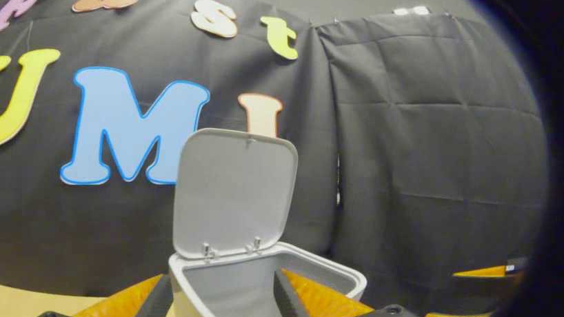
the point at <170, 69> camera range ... 51 cm
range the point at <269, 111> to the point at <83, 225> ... 69 cm
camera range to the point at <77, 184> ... 34 cm
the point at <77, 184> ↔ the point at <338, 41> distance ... 127 cm
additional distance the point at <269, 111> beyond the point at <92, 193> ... 39 cm
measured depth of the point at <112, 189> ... 40 cm
